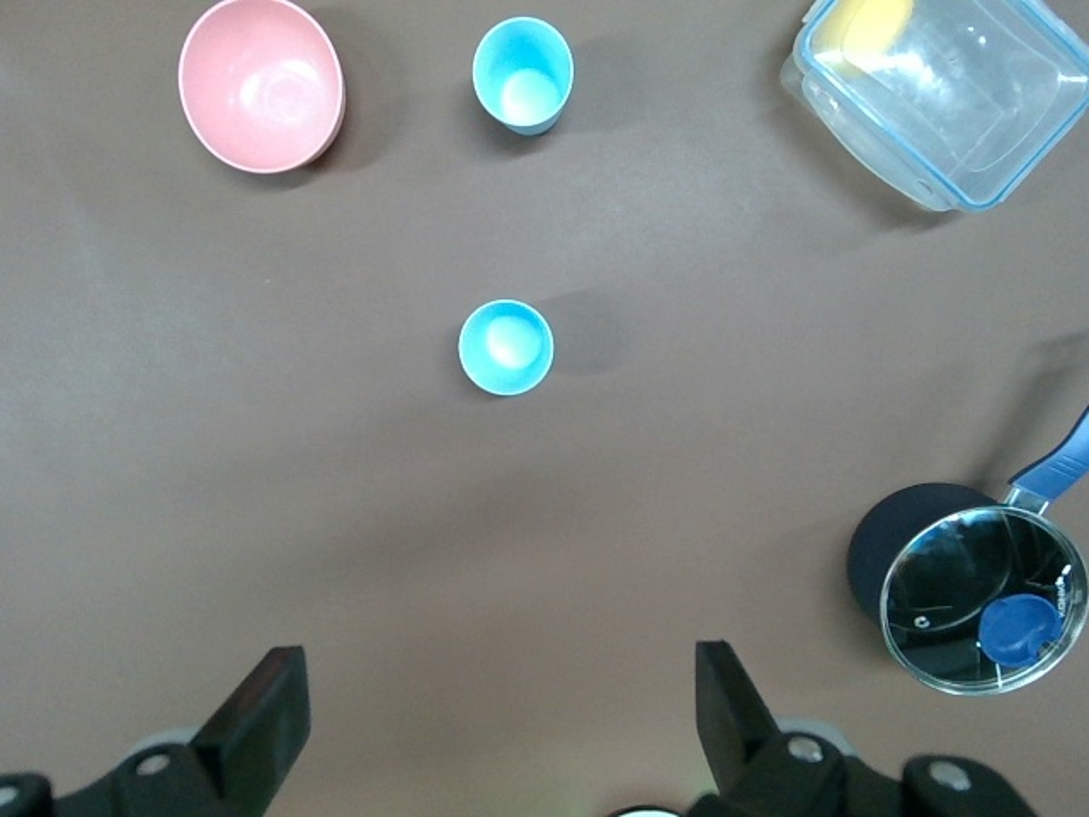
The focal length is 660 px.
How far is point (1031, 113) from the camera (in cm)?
51.6
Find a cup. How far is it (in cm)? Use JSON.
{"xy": [523, 63], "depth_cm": 55.7}
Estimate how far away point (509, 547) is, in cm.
65.1
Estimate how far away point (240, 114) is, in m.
0.574
